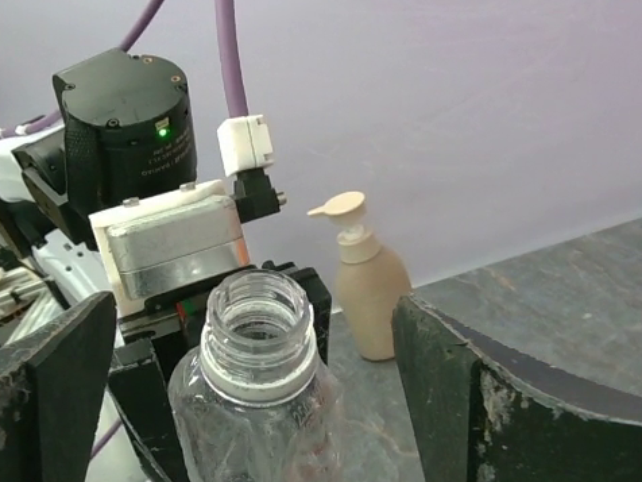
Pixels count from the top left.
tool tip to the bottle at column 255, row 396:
2.7 cm
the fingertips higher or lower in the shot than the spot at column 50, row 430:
higher
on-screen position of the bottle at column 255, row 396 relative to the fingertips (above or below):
below
